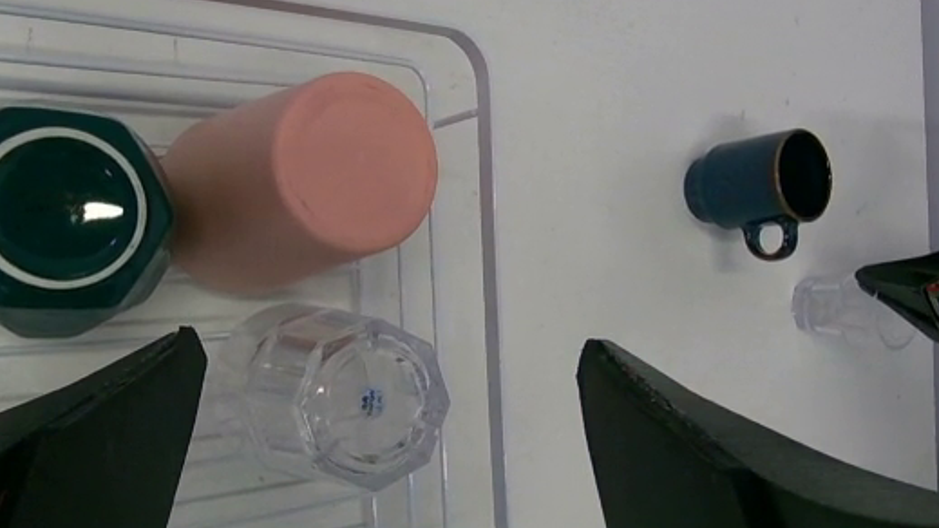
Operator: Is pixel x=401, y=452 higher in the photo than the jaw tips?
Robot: no
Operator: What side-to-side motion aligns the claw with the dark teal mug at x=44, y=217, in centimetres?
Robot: left by 10.0
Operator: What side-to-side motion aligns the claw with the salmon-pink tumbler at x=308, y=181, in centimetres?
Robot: left by 2.9
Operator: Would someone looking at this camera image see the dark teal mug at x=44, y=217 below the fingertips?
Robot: no
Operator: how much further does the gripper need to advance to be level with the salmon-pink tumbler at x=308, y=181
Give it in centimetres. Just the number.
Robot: 8.1
